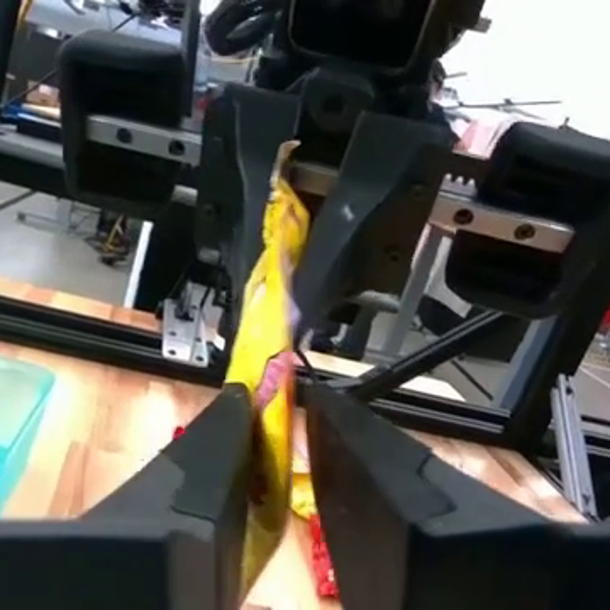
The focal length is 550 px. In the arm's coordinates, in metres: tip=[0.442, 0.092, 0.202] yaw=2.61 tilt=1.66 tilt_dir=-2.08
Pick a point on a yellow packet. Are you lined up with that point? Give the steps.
Yellow packet: pixel (265, 444)
Spot straight below the gripper: (280, 405)
Error right in the image ≈ -0.004 m
Error up in the image ≈ -0.014 m
Image right, in the arm's axes = (cos(yaw), sin(yaw)) = (cos(2.61), sin(2.61)) = (-0.862, 0.507)
Image up, in the arm's axes = (-sin(yaw), cos(yaw)) = (-0.507, -0.862)
Move = error right × image right + error up × image up = -0.004 × (-0.862, 0.507) + (-0.014) × (-0.507, -0.862) = (0.011, 0.010) m
New position = tip + move = (0.442, 0.092) + (0.011, 0.010) = (0.453, 0.102) m
Length of the move = √(0.011² + 0.010²) = 0.015 m
Lined up (within 0.02 m)? 0.015 < 0.02, so yes
